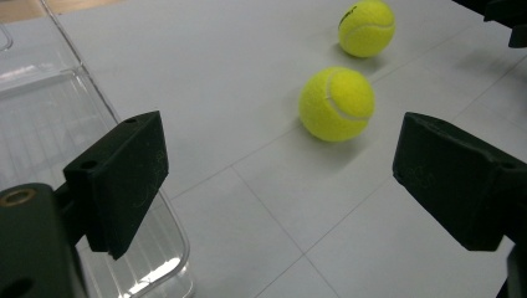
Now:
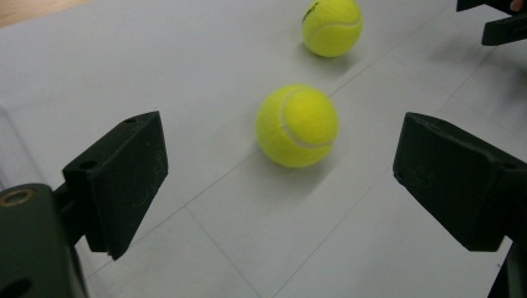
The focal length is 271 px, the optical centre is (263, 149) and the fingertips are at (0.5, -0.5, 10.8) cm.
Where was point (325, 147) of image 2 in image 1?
[362, 121]
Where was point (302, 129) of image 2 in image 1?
[345, 101]
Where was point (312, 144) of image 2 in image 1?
[352, 116]
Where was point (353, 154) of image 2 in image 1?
[383, 139]
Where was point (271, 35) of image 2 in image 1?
[308, 35]
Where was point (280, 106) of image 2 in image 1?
[326, 81]
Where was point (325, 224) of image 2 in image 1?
[357, 193]
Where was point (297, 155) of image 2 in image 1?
[338, 126]
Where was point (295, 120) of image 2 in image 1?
[339, 93]
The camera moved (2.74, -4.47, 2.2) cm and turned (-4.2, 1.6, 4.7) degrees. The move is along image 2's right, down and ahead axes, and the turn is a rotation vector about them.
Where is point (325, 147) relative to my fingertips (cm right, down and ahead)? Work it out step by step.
Same point in image 1: (362, 121)
Lens distortion: small
With the camera's turn undone = (362, 121) rotated by (4.2, -1.6, -4.7) degrees = (351, 93)
Shift in y = 93 − 147 = -54 px
Pixels from centre = 93 − 149 = -56 px
Depth = (focal length × move down − pixels from centre × move ahead) ÷ shift = (271 × (-4.47) − (-56) × 2.2) ÷ (-54) = (-1211.37 − (-123.2)) ÷ (-54) = -1088.17 ÷ (-54) = 20.2 cm
Right of the camera = (x − centre x) × depth ÷ focal length = (325 − 263) × 20.2 ÷ 271 = 4.6 cm
Down from the camera = (y − centre y) × depth ÷ focal length = (147 − 149) × 20.2 ÷ 271 = -0.1 cm
Offset = (right, down, depth) − fingertips = (4.6, -0.1, 20.2) − (0.5, -0.5, 10.8) = (4.1, 0.4, 9.4) cm
Between the fingers? no
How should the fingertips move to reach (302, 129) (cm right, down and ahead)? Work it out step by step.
Same point in image 1: (345, 101)
Lens distortion: small
With the camera's turn undone = (345, 101) rotated by (4.2, -1.6, -4.7) degrees = (333, 74)
Shift in y = 74 − 129 = -55 px
Pixels from centre = 74 − 149 = -75 px
Depth = (focal length × move down − pixels from centre × move ahead) ÷ shift = (271 × (-4.47) − (-75) × 2.2) ÷ (-55) = (-1211.37 − (-165)) ÷ (-55) = -1046.37 ÷ (-55) = 19.0 cm
Right of the camera = (x − centre x) × depth ÷ focal length = (302 − 263) × 19.0 ÷ 271 = 2.7 cm
Down from the camera = (y − centre y) × depth ÷ focal length = (129 − 149) × 19.0 ÷ 271 = -1.4 cm
Offset = (right, down, depth) − fingertips = (2.7, -1.4, 19.0) − (0.5, -0.5, 10.8) = (2.2, -0.9, 8.2) cm
Between the fingers? no
